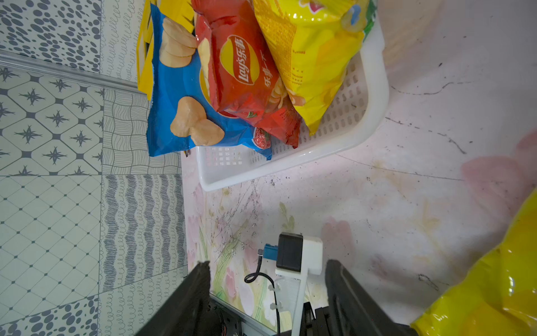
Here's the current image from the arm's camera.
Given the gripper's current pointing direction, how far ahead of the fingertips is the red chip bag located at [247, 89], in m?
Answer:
0.110 m
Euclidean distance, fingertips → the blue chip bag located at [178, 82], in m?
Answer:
0.220 m
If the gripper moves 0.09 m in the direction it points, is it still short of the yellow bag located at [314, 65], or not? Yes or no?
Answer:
Yes
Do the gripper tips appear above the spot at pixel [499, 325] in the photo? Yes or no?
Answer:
Yes
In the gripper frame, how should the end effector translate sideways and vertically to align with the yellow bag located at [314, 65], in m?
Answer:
Right: 0.040 m, up: 0.086 m
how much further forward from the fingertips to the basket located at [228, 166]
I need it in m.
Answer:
0.300 m
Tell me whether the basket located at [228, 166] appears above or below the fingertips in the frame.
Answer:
Above
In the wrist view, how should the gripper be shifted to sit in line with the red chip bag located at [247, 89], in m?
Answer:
Left: 0.018 m, up: 0.069 m
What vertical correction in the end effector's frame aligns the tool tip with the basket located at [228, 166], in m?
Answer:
Down: 0.097 m
